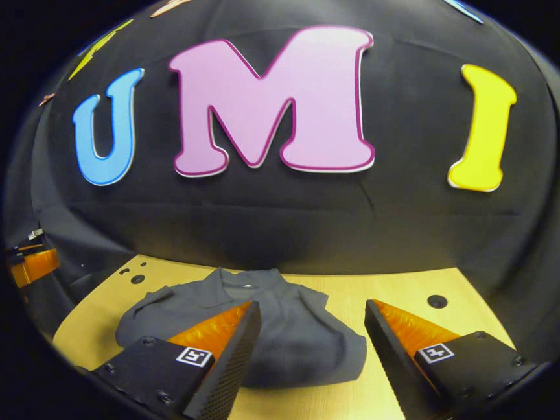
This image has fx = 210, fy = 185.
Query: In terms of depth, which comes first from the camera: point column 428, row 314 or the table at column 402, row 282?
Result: point column 428, row 314
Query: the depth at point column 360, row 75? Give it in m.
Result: ~0.234 m
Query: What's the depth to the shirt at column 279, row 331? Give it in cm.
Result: ~33.9 cm
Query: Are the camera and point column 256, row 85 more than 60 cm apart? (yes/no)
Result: no
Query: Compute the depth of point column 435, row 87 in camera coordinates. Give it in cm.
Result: ~20.7 cm
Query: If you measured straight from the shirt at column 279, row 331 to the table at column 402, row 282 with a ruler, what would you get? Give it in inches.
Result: ~13.5 in
